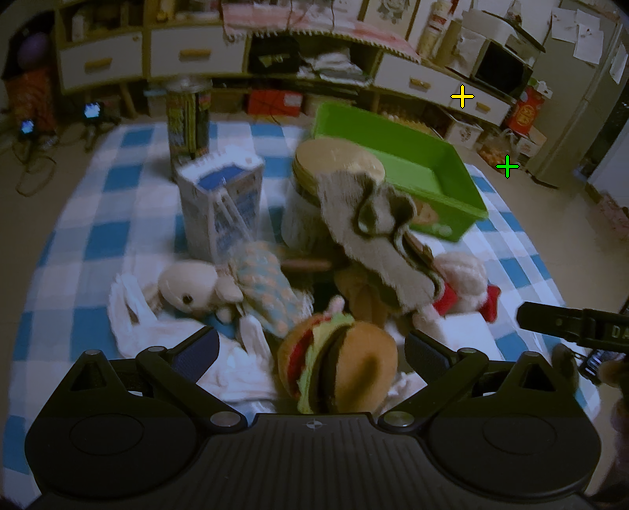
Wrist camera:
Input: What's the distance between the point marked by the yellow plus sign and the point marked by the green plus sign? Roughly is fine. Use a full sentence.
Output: The distance of the point marked by the yellow plus sign from the point marked by the green plus sign is about 0.52 meters.
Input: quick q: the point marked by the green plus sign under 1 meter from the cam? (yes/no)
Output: No
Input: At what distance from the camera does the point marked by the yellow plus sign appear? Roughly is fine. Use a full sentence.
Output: The camera sees the point marked by the yellow plus sign at a depth of 1.19 meters.
